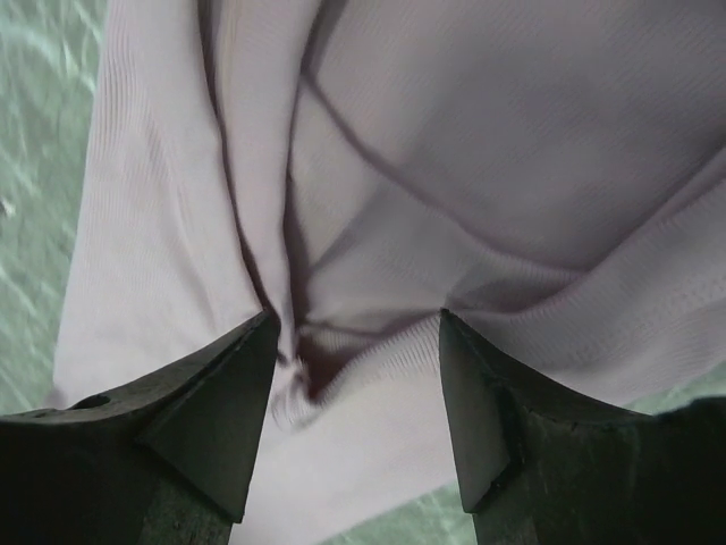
viewer distance to the surface at x=499, y=257 (centimetres):
13.5
farther one between the surface at x=563, y=112 and the surface at x=98, y=170:
surface at x=98, y=170
deeper object, the surface at x=131, y=517 vs the surface at x=667, y=43:
surface at x=667, y=43
